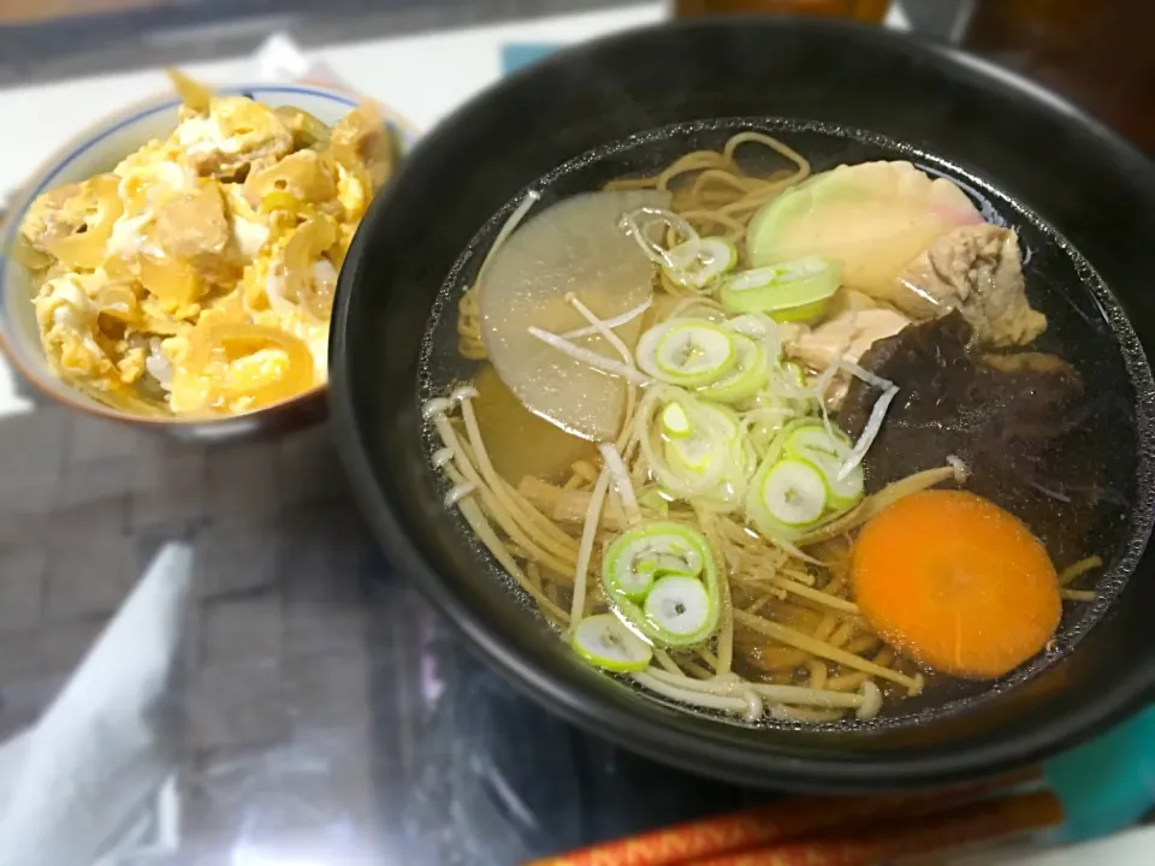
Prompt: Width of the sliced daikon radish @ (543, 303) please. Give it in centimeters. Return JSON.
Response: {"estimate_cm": 3.8}

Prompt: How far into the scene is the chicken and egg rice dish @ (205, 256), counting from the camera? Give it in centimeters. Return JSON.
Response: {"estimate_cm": 32.1}

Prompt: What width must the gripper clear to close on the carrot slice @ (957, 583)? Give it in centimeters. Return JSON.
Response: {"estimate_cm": 4.6}

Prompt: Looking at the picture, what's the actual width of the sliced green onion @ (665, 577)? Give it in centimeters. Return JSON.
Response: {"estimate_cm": 2.3}

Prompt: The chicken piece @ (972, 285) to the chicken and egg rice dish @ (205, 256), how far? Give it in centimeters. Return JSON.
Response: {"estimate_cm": 17.8}

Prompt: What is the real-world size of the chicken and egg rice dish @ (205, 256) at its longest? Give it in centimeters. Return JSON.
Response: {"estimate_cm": 9.7}

